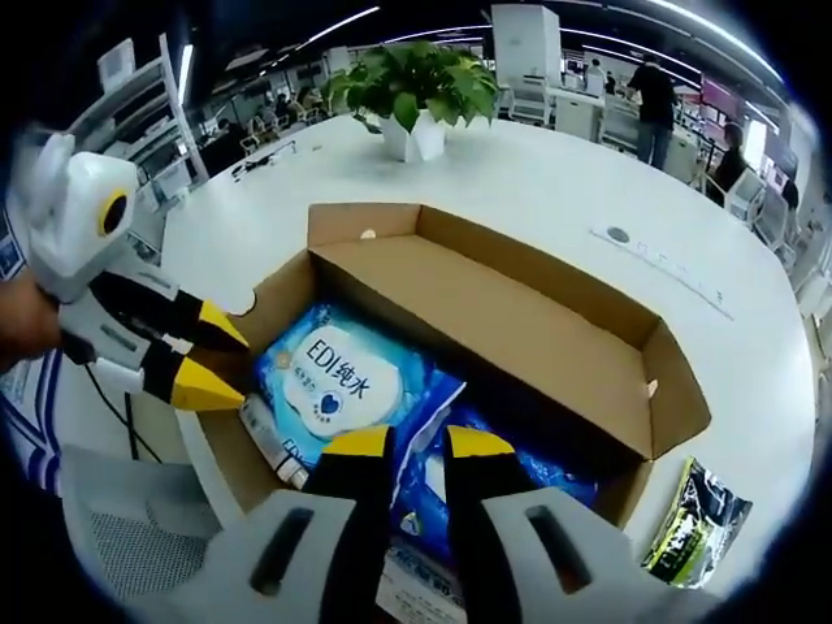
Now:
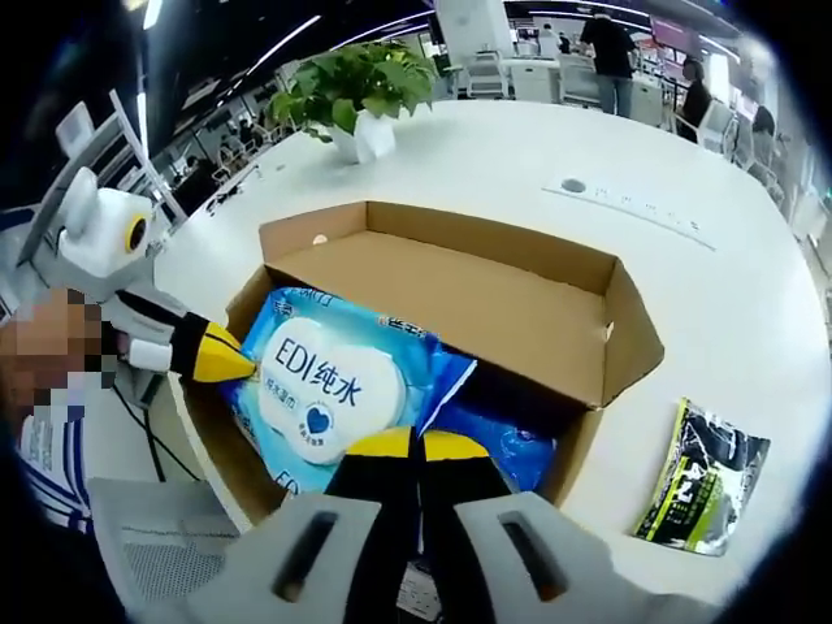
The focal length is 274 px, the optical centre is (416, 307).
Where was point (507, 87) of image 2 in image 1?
[549, 116]
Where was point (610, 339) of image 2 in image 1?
[654, 396]
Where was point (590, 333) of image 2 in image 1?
[634, 386]
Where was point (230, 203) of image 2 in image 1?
[257, 173]
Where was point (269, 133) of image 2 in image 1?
[306, 112]
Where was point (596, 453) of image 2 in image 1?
hidden
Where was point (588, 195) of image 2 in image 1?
[631, 247]
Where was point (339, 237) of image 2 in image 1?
[387, 236]
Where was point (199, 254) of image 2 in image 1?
[217, 218]
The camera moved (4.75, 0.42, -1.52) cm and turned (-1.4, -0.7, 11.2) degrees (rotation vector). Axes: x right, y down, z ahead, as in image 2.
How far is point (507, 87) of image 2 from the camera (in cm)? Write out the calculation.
Match in image 1: (549, 116)
Lens distortion: too large to triangulate
Depth by eye ≈ 211.0 cm
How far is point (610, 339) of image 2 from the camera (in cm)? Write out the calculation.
Match in image 1: (654, 396)
Lens distortion: too large to triangulate
Depth by eye ≈ 14.0 cm
